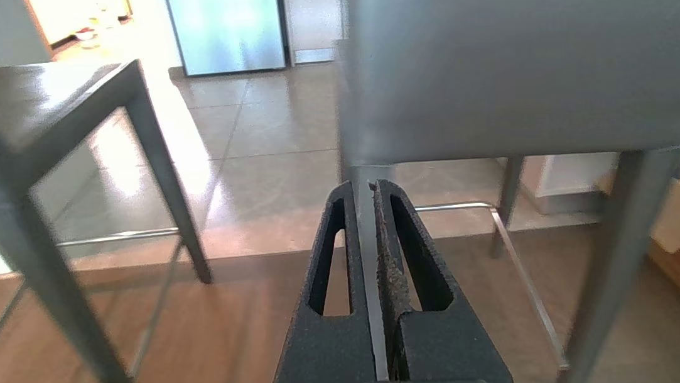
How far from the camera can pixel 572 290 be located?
947 millimetres

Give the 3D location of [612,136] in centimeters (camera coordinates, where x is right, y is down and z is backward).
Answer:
(29.2, -5.9, -43.2)

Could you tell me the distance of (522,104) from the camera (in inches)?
16.12

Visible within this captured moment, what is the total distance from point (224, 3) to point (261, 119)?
867 millimetres

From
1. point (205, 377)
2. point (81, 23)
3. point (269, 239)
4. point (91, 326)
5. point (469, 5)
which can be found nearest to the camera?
point (469, 5)

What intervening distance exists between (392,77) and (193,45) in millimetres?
2337

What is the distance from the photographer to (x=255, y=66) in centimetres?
250.0

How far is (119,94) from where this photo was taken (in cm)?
66.8

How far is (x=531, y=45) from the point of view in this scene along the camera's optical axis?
378mm

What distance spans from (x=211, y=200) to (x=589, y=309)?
1132mm

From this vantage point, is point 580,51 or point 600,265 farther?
point 600,265

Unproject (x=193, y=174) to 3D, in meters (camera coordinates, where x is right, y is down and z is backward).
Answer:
(-0.550, -0.062, -1.527)

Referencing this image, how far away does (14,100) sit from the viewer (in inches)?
22.05

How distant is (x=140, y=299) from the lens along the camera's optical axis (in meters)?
1.007

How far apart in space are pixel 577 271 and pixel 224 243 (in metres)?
0.949

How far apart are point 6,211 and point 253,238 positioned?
0.788 m

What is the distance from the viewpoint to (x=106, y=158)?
5.446ft

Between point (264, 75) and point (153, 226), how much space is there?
1.421 metres

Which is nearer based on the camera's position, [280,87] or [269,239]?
[269,239]

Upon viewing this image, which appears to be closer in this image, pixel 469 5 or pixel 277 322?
pixel 469 5

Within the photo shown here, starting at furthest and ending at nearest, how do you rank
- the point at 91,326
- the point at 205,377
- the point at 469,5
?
the point at 205,377 → the point at 91,326 → the point at 469,5

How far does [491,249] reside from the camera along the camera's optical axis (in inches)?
41.11

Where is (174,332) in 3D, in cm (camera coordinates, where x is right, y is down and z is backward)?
(-38.1, 32.6, -91.8)
